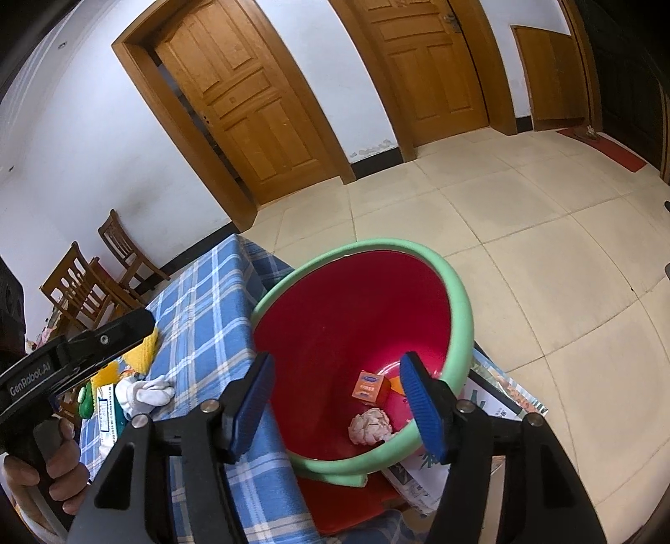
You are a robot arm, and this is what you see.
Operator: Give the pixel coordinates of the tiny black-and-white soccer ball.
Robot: No tiny black-and-white soccer ball in view, so I can't say.
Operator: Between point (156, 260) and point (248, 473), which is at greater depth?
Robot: Point (156, 260)
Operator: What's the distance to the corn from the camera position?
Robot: The camera can't see the corn from here.
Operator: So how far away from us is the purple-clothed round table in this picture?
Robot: This photo doesn't show any purple-clothed round table.
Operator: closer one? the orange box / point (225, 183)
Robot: The orange box
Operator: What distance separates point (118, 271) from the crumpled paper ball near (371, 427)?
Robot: 2913 mm
